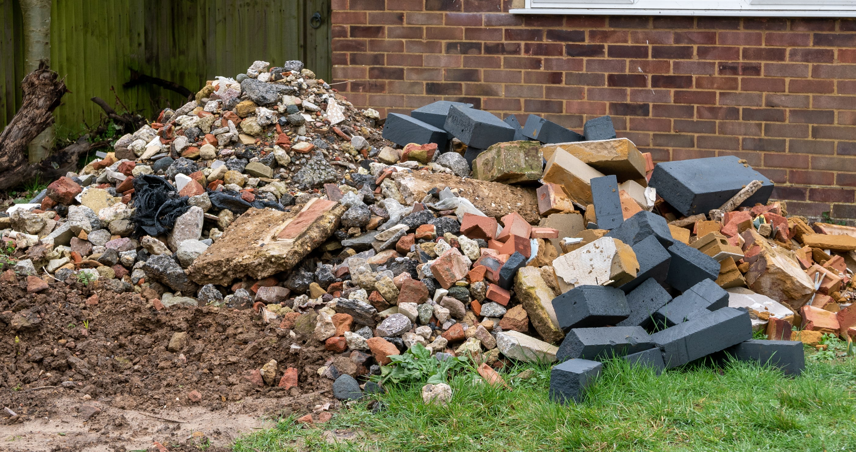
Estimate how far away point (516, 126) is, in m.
5.58
